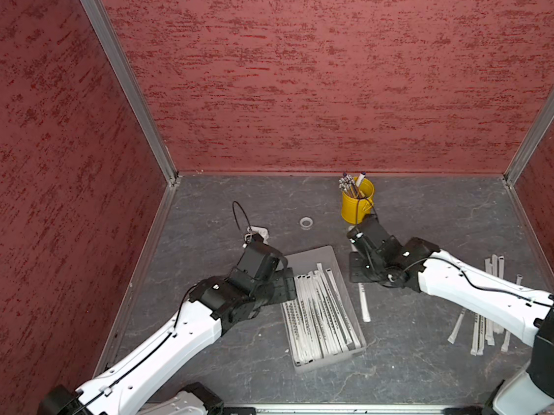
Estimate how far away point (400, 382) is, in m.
0.818
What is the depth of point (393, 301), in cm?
94.6
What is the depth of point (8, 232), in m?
0.624
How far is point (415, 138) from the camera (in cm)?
115.3
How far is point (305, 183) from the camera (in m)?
1.210
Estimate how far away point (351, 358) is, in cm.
84.2
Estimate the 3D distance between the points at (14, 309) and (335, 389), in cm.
65.0
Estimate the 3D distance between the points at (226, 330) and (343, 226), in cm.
59.6
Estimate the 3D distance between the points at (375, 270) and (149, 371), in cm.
40.0
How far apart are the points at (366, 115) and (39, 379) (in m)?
0.998
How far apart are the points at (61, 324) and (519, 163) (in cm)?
136.4
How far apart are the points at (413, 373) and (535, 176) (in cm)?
75.1
